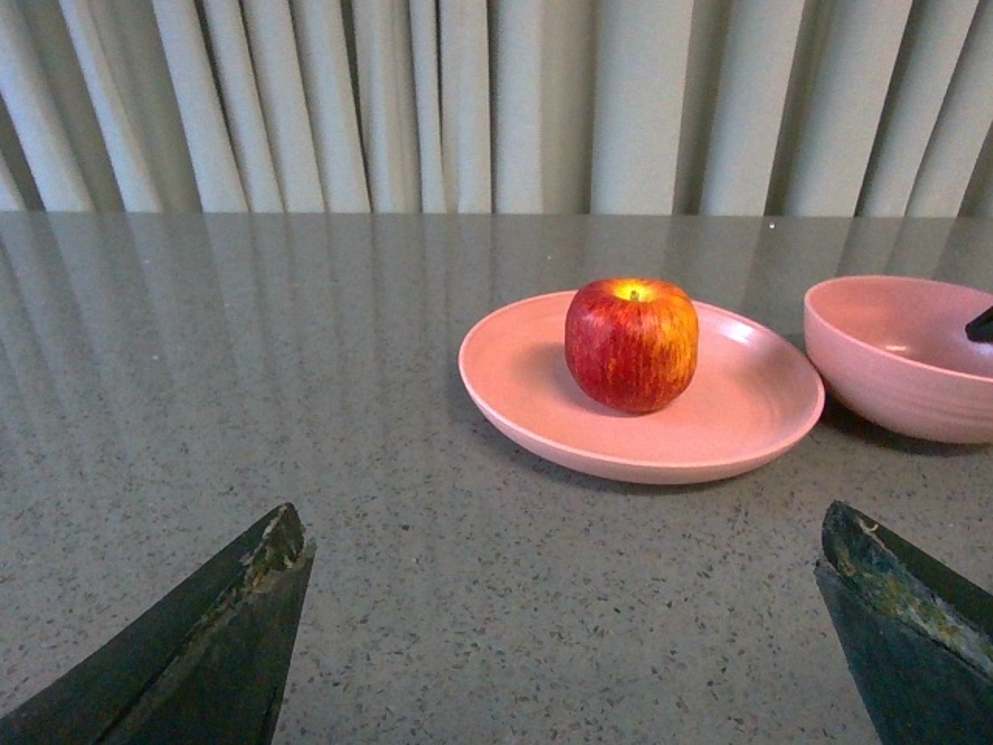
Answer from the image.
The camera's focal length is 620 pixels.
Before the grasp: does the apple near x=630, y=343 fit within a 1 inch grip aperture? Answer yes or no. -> no
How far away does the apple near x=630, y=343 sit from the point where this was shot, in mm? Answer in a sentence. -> The apple near x=630, y=343 is at a depth of 295 millimeters.
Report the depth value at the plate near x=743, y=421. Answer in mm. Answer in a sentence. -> The depth of the plate near x=743, y=421 is 323 millimeters.
